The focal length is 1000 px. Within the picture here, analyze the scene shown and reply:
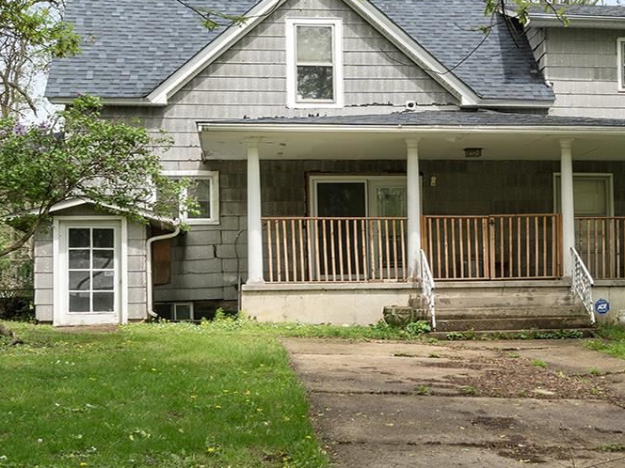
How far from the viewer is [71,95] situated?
705 inches

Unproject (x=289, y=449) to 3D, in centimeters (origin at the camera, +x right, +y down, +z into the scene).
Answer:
(-13, 137, 636)

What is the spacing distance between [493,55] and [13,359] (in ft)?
38.9

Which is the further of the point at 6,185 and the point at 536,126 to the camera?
the point at 536,126

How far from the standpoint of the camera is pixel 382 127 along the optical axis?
15.4 m

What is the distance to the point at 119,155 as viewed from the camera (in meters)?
12.5

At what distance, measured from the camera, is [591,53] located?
18833 millimetres

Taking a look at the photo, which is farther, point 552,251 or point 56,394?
point 552,251

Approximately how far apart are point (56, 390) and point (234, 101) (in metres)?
10.6

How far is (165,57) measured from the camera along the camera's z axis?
748 inches

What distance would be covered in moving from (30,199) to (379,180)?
785 centimetres

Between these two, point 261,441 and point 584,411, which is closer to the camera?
point 261,441

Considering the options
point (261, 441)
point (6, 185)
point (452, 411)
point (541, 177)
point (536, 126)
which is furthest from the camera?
point (541, 177)

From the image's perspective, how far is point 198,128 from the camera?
1664 centimetres

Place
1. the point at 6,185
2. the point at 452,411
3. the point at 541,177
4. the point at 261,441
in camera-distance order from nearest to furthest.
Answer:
the point at 261,441 → the point at 452,411 → the point at 6,185 → the point at 541,177

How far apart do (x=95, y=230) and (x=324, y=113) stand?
4.45 metres

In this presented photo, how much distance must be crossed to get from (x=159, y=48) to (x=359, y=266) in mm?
5826

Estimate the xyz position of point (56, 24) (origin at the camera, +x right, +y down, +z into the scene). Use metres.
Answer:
(-1.85, -1.53, 7.79)

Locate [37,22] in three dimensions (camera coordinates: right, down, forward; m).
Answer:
(-1.88, -1.47, 7.38)

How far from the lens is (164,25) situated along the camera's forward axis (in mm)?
19910

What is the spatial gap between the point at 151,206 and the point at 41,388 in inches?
195

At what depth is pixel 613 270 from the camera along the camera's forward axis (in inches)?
659

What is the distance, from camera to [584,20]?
1814 cm
